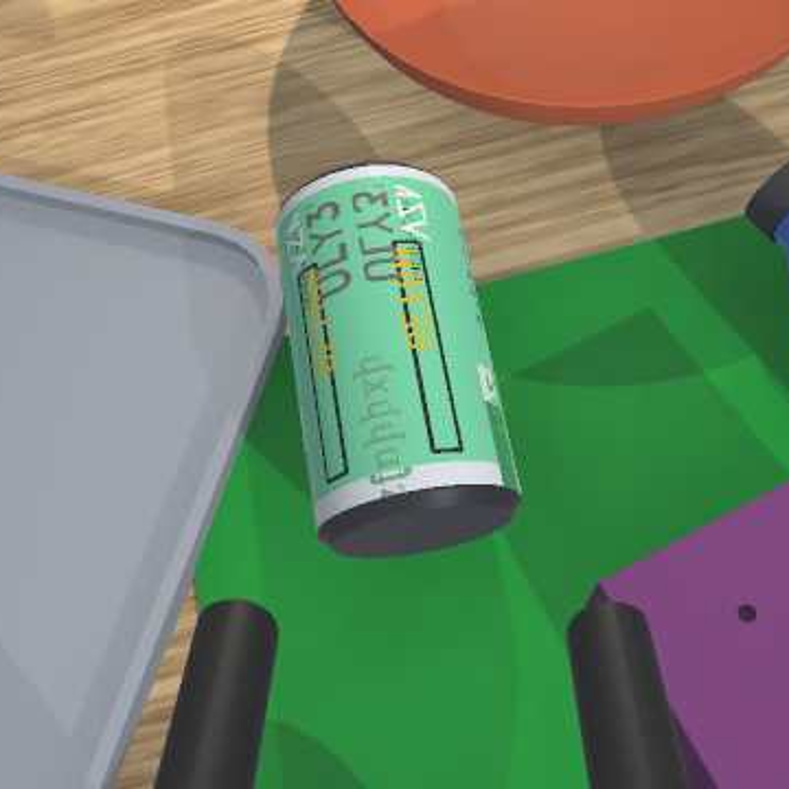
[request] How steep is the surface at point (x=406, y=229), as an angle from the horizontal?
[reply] 25 deg
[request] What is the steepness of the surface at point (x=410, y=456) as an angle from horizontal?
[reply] 3 deg
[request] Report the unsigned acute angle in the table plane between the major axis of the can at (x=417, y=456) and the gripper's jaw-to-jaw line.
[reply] 80 deg
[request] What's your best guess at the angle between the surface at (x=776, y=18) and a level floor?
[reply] 41 deg
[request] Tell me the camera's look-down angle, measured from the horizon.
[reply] 68 deg
